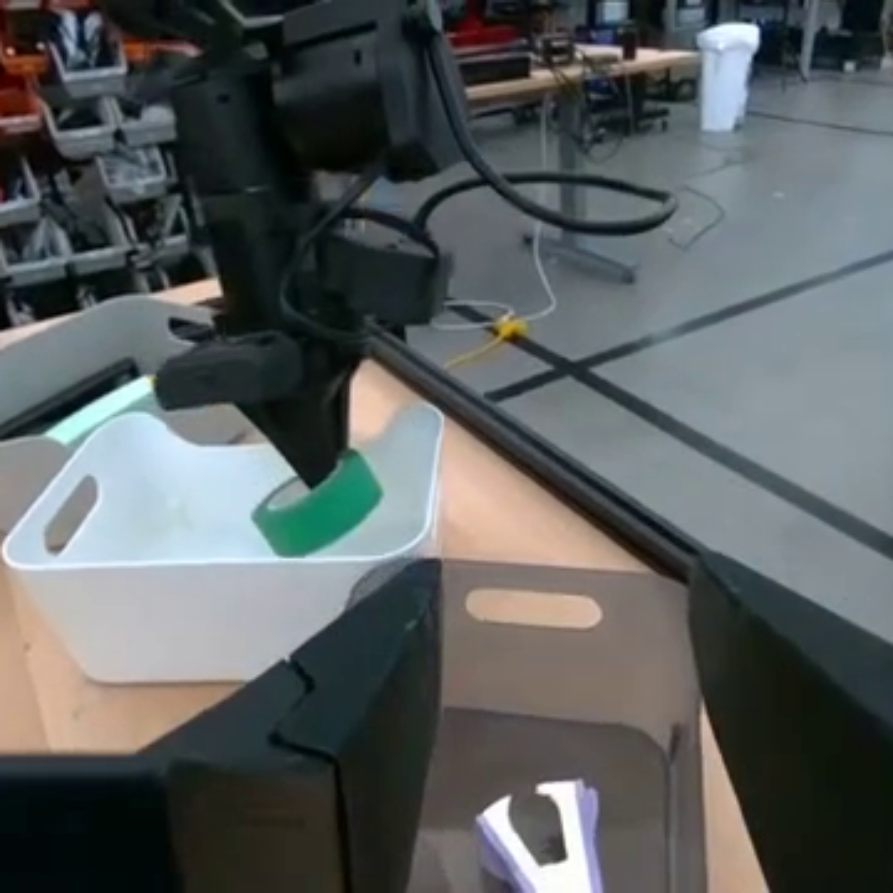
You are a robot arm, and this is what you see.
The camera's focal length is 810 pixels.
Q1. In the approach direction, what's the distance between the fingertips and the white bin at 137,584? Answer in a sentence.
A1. For the fingertips to be even with the white bin at 137,584, the arm must advance 21.1 cm.

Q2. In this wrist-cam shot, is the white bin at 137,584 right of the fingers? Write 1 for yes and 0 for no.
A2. 0

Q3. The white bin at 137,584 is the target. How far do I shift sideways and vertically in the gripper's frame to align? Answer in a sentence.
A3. The in-plane displacement from the gripper axis to the white bin at 137,584 amounts to 16.4 cm to the left and 12.1 cm down.

